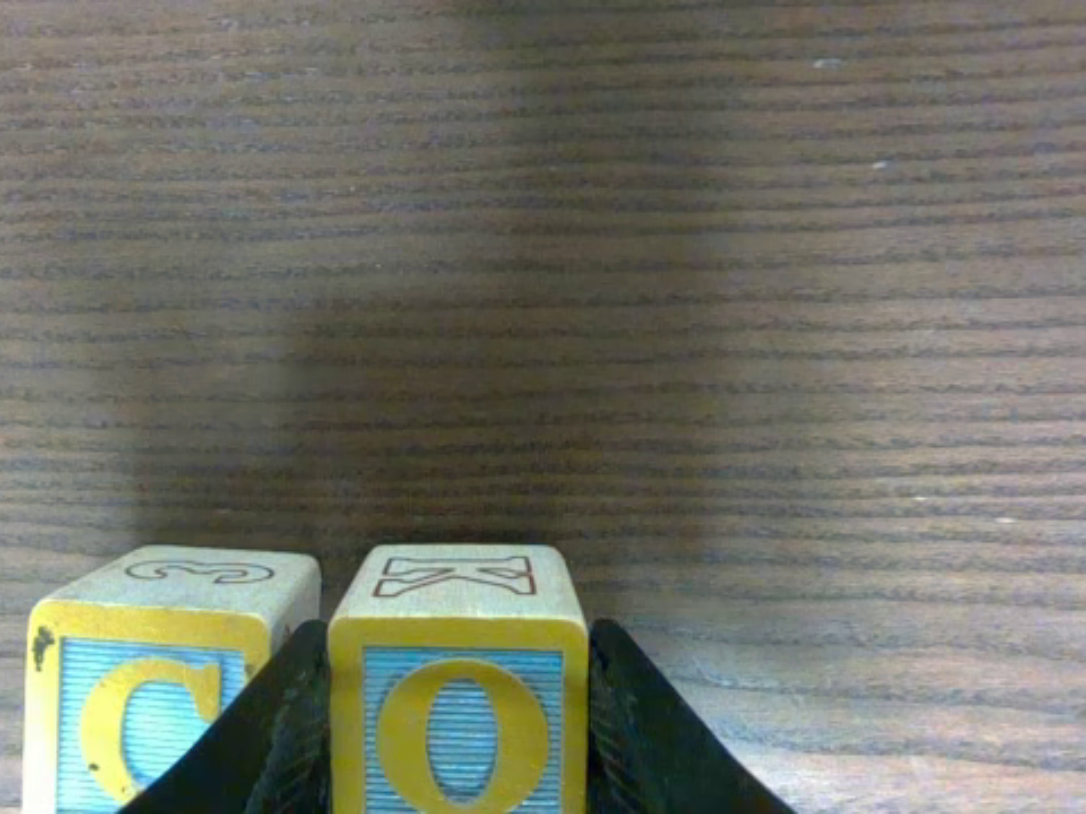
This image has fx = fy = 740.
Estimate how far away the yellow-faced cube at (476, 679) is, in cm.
8.2
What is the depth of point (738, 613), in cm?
11.5
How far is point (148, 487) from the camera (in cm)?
11.7
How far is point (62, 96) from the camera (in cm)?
11.5
